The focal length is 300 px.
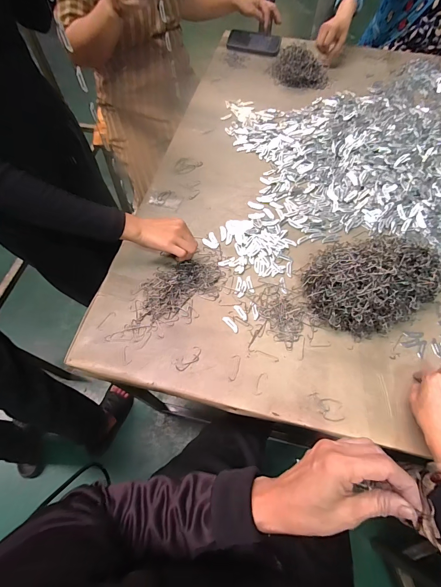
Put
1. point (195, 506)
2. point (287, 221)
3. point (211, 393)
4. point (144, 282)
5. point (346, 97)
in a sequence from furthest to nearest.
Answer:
point (346, 97) > point (287, 221) > point (144, 282) > point (211, 393) > point (195, 506)

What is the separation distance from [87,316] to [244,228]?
13.97 inches

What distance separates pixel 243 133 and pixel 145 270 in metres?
0.469

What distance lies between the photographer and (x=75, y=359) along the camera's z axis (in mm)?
502

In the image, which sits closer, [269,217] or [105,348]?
[105,348]

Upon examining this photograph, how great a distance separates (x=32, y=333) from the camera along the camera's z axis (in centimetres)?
149.8

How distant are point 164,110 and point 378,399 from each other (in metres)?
1.002

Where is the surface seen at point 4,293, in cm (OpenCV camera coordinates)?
(-78.2, 0.1, 107.0)

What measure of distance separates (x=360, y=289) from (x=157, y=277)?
358 mm

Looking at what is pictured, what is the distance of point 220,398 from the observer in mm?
477

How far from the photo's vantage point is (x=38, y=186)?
0.440m

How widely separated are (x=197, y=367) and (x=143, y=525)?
0.237 metres

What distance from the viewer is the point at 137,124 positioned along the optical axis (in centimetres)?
95.2

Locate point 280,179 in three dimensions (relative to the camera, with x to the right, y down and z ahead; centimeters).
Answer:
(14.2, -27.0, 70.1)

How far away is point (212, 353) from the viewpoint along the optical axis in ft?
1.671

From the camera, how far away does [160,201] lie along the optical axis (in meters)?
0.671

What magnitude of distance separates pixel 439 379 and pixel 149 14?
41.49 inches

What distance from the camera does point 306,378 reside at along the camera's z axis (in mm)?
490

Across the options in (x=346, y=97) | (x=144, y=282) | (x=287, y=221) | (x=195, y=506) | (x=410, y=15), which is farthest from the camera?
(x=410, y=15)

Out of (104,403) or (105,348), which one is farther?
(104,403)

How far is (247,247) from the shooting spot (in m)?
0.611

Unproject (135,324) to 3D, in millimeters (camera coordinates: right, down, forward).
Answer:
(-153, 56, 530)
